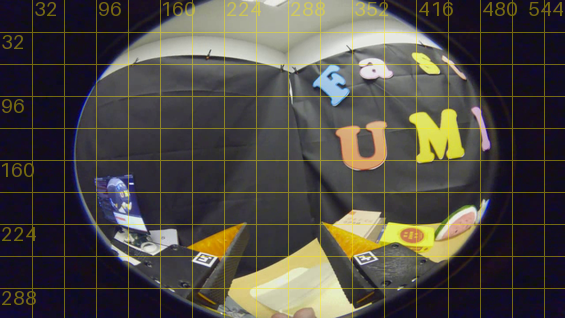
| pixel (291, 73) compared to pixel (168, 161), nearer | Pixel (168, 161). |
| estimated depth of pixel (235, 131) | 0.807 meters. |
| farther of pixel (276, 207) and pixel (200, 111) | Pixel (276, 207). |
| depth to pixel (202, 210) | 0.688 meters. |
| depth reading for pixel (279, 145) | 0.964 meters. |
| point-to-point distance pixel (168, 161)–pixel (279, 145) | 0.723 meters. |
